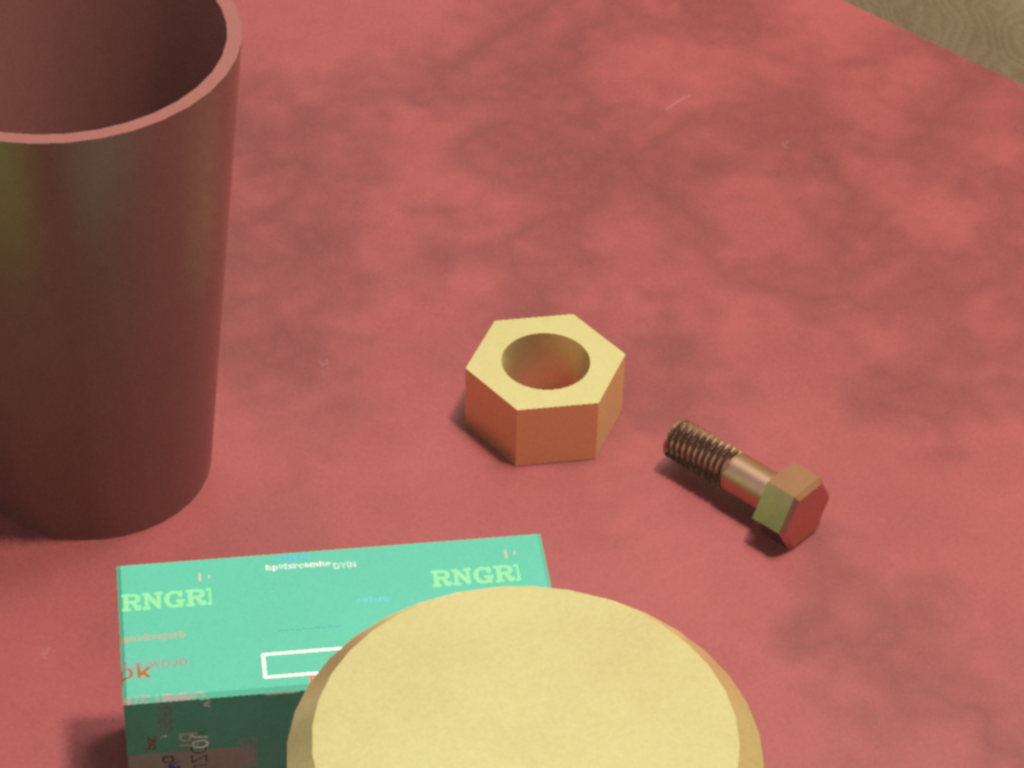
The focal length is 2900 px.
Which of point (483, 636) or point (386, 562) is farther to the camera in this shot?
point (386, 562)

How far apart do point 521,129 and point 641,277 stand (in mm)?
69

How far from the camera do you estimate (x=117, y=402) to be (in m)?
0.609

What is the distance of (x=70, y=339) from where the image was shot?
594 millimetres

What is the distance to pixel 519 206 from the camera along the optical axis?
736 mm

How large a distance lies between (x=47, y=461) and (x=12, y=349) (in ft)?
0.108

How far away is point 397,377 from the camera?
2.241ft

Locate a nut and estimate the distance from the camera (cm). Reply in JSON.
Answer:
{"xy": [555, 411], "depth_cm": 65.1}

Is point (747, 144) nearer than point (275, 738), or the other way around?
point (275, 738)

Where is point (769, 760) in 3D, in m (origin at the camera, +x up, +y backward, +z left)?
(-0.077, -0.593, -0.053)

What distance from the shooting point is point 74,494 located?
627 millimetres

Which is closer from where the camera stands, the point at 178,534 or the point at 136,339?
the point at 136,339

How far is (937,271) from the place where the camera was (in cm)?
71.9

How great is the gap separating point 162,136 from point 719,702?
180 mm

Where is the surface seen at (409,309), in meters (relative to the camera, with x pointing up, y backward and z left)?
(0.018, -0.703, 0.025)

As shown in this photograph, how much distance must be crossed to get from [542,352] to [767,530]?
0.072 meters

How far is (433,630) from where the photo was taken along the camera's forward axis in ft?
1.523

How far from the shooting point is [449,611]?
46.8 centimetres
